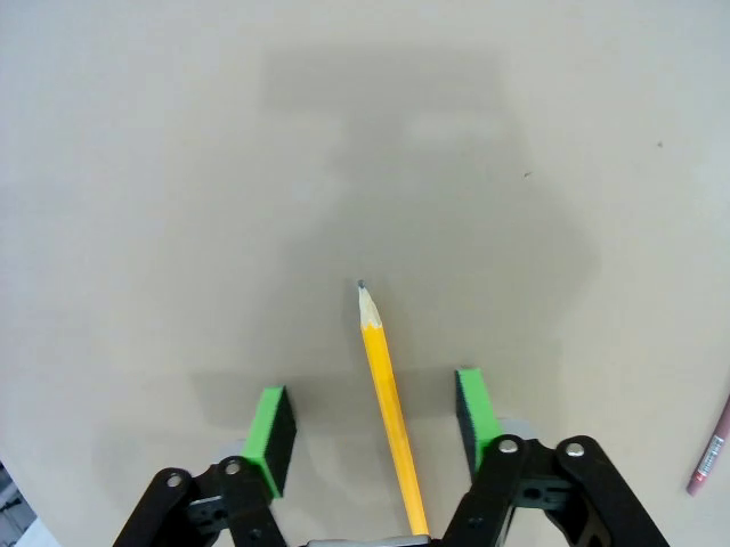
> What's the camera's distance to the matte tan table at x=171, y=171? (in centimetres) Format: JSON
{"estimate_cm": 13.6}
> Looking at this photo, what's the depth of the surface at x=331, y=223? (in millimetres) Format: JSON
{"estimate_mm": 139}
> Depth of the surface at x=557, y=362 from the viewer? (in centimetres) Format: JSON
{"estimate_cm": 14.9}
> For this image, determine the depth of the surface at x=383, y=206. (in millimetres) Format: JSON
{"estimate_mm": 136}
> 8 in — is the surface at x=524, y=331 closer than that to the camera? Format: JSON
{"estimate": true}
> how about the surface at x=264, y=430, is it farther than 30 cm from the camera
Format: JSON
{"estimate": false}
